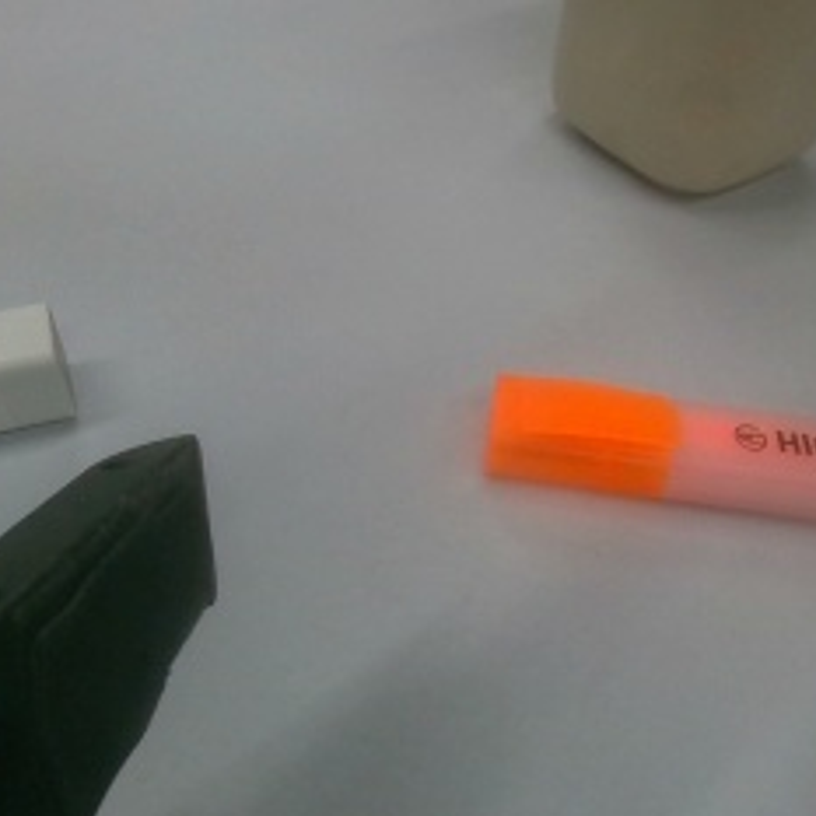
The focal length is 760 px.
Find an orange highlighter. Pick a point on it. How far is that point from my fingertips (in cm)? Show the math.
Where the fingertips would meet: pixel (534, 471), depth ~ 11.4 cm
Orange highlighter: pixel (590, 436), depth ~ 16.3 cm
Ahead = object depth - fingertip depth = 16.3 - 11.4 = 4.9 cm
Right of the fingertips ~ 1.6 cm
Down from the fingertips ~ -0.4 cm
Distance = sqrt(ahead**2 + right**2 + down**2) = sqrt(4.9**2 + 1.6**2 + (-0.4)**2) = 5.2 cm
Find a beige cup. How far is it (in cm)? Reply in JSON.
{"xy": [698, 78], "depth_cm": 22.0}
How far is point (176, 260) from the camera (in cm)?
21.0
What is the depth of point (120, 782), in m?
0.122
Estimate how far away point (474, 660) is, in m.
0.143
